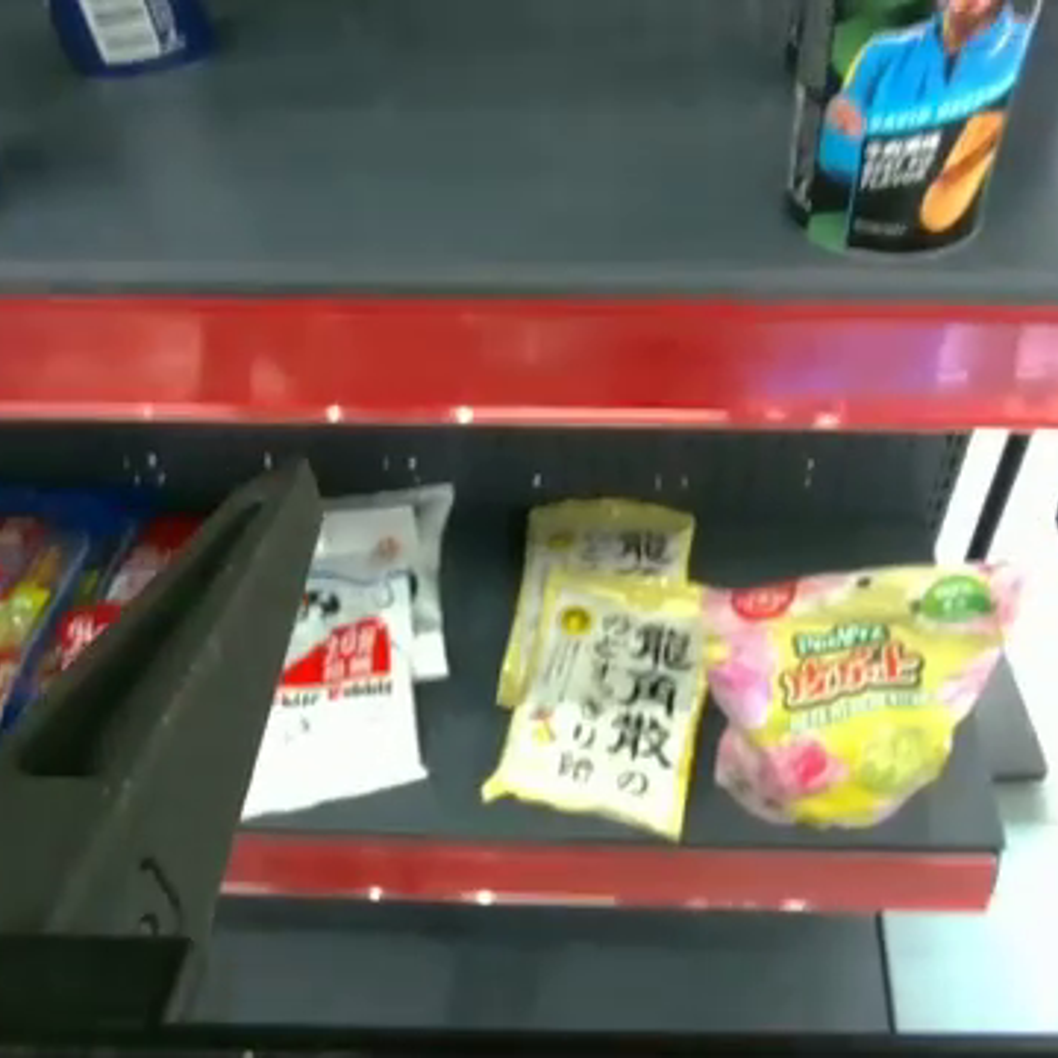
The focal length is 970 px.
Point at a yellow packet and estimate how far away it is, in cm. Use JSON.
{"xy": [612, 692], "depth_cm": 68.3}
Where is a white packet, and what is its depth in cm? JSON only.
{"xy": [351, 692], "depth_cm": 67.4}
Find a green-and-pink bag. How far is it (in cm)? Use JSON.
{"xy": [868, 692], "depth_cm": 57.2}
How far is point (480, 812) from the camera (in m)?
0.648
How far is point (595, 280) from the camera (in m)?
0.306
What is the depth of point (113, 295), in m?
0.314
